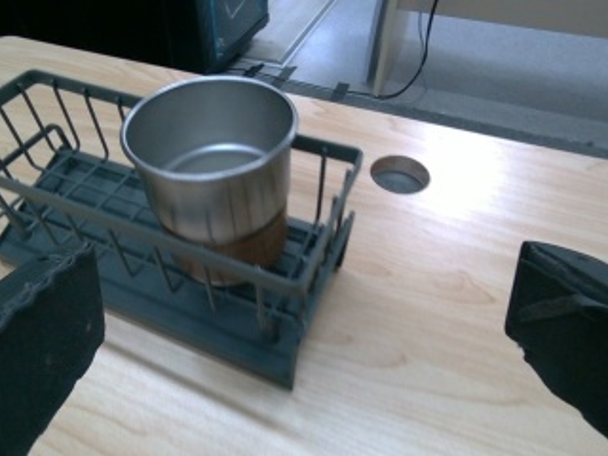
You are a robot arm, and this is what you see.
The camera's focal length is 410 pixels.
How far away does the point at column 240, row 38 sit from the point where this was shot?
Close to 174.2 cm.
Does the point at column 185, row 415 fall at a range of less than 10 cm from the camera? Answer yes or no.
no
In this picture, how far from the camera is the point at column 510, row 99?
The camera is 165.8 cm from the point at column 510, row 99.
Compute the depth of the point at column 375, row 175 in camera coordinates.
Around 37.8 cm.
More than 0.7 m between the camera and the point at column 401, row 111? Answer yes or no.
yes
